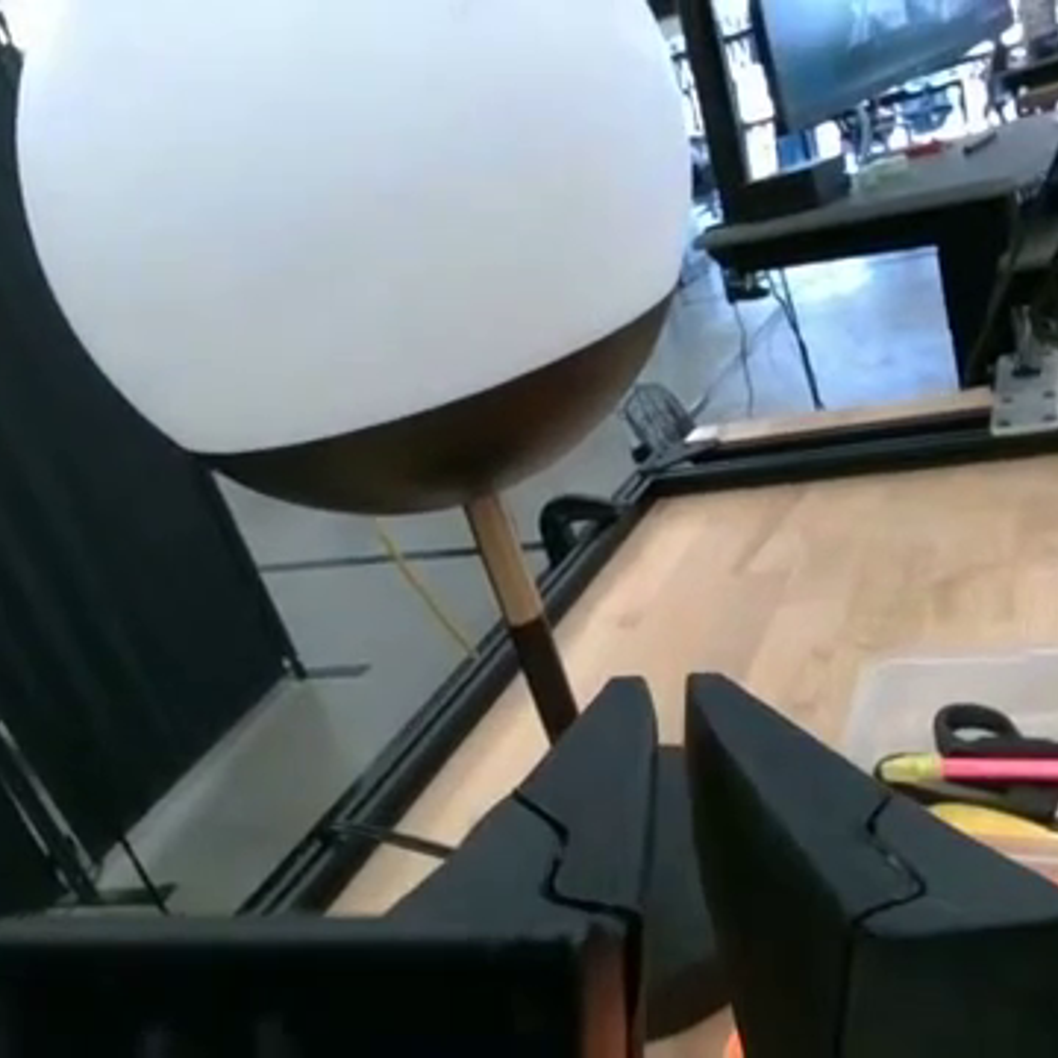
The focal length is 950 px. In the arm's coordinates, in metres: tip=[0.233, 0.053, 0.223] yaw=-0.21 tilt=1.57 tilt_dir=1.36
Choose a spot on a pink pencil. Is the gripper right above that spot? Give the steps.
Pink pencil: pixel (921, 765)
Going straight down, the gripper lands: below the picture
Offset right in the picture ~ 0.088 m
Offset up in the picture ~ 0.256 m
Picture right, in the arm's axes = (cos(yaw), sin(yaw)) = (cos(-0.21), sin(-0.21)) = (0.978, -0.208)
Picture up, in the arm's axes = (-sin(yaw), cos(yaw)) = (0.208, 0.978)
Move = offset right * picture right + offset up * picture up = 0.088 * (0.978, -0.208) + 0.256 * (0.208, 0.978) = (0.139, 0.232) m
Target = tip + move = (0.233, 0.053) + (0.139, 0.232) = (0.372, 0.285) m
Distance to move = sqrt(0.139**2 + 0.232**2) = 0.270 m
Lined up (within 0.02 m)? 0.270 >= 0.02, so no
